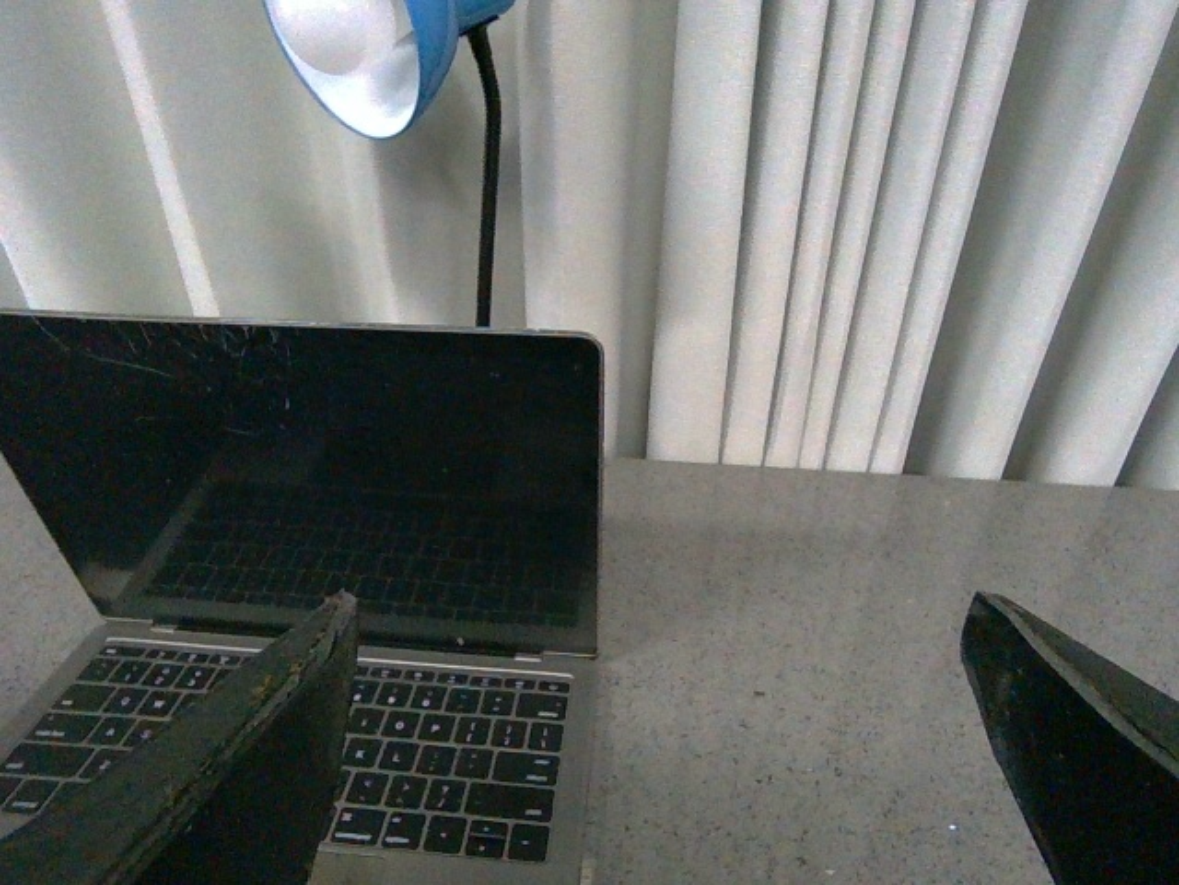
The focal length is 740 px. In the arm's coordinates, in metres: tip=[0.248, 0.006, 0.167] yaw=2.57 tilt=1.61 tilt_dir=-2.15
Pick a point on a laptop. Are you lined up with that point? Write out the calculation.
Laptop: pixel (444, 465)
Spot straight below the gripper: below the image
Error right in the image: about -0.077 m
Error up in the image: about 0.222 m
Image right, in the arm's axes = (cos(yaw), sin(yaw)) = (cos(2.57), sin(2.57)) = (-0.841, 0.541)
Image up, in the arm's axes = (-sin(yaw), cos(yaw)) = (-0.541, -0.841)
Move = error right * image right + error up * image up = -0.077 * (-0.841, 0.541) + 0.222 * (-0.541, -0.841) = (-0.055, -0.228) m
Goal = tip + move = (0.248, 0.006) + (-0.055, -0.228) = (0.193, -0.222) m
Distance to move = sqrt((-0.055)^2 + (-0.228)^2) = 0.235 m
Lined up (within 0.02 m)? 0.235 >= 0.02, so no
